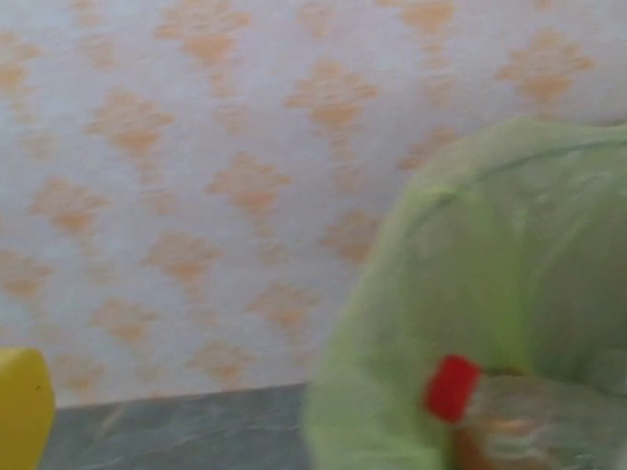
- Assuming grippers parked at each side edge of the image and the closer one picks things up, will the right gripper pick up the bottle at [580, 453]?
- yes
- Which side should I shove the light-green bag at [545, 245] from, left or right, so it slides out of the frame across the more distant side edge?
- right
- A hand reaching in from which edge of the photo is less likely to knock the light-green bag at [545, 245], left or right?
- left
